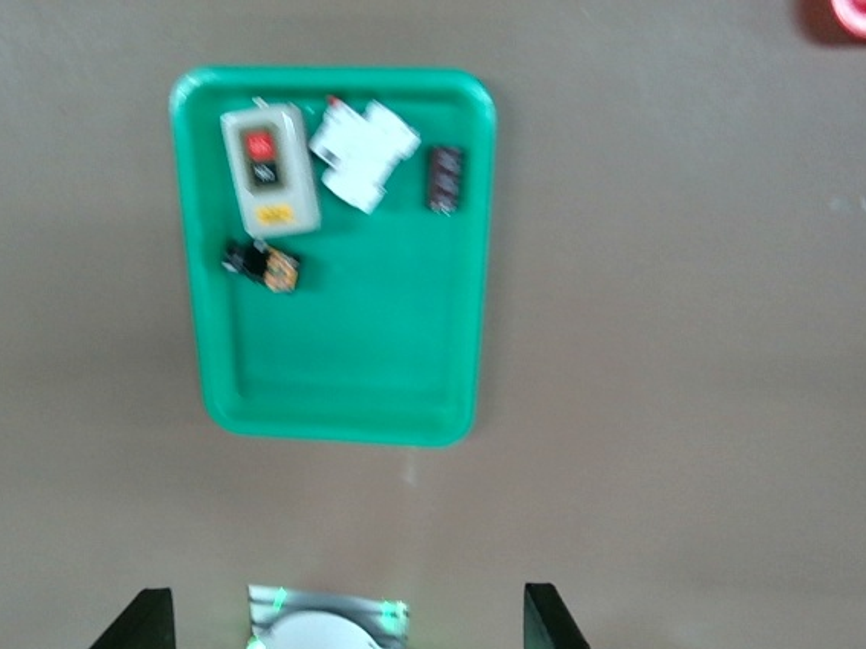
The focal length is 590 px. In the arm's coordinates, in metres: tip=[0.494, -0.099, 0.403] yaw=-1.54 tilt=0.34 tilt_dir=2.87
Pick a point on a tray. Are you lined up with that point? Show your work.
Tray: at (365, 355)
Where the gripper would land: (424, 260)
Offset right in the image ≈ -0.056 m
Offset up in the image ≈ -0.093 m
Image right, in the arm's axes = (cos(yaw), sin(yaw)) = (cos(-1.54), sin(-1.54)) = (0.031, -1.000)
Image up, in the arm's axes = (-sin(yaw), cos(yaw)) = (1.000, 0.031)
Move = offset right × image right + offset up × image up = -0.056 × (0.031, -1.000) + (-0.093) × (1.000, 0.031) = (-0.095, 0.053) m
Target = tip + move = (0.494, -0.099) + (-0.095, 0.053) = (0.399, -0.046) m
Distance to move = √((-0.095)² + 0.053²) = 0.109 m
Lined up (within 0.02 m)? 0.109 ≥ 0.02, so no
